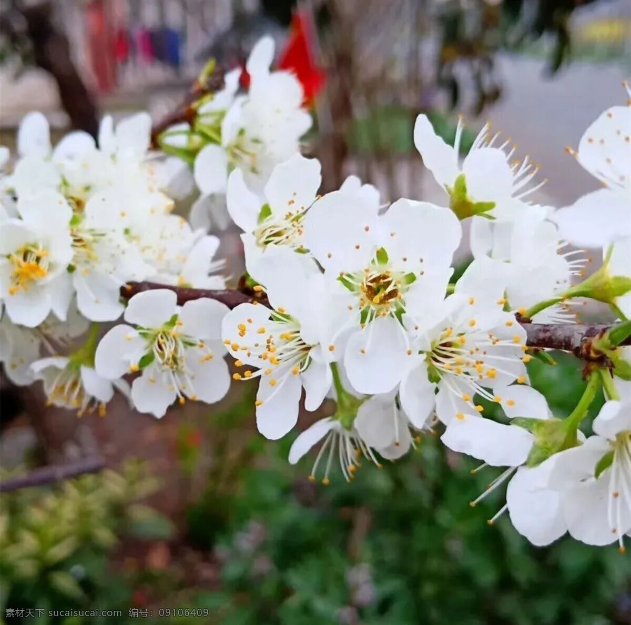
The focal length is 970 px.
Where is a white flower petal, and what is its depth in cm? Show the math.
Position in the image: (488, 441)
Opposite edges: (445, 430), (530, 449)
Apparent size = √((530 - 445)² + (449 - 430)²) = 87 px
Actual size ≈ 1.3 cm
Depth = focal length × actual size / apparent size = 970 × 1.3 / 87 = 14.5 cm
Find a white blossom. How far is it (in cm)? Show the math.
Position in the image: (166, 351)
Opposite edges: (98, 346), (223, 354)
Apparent size = √((223 - 98)² + (354 - 346)²) = 125 px
Actual size ≈ 2.2 cm
Depth = focal length × actual size / apparent size = 970 × 2.2 / 125 = 17.1 cm
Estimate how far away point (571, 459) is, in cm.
13.5
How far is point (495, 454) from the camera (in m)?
0.139
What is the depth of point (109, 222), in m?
0.174
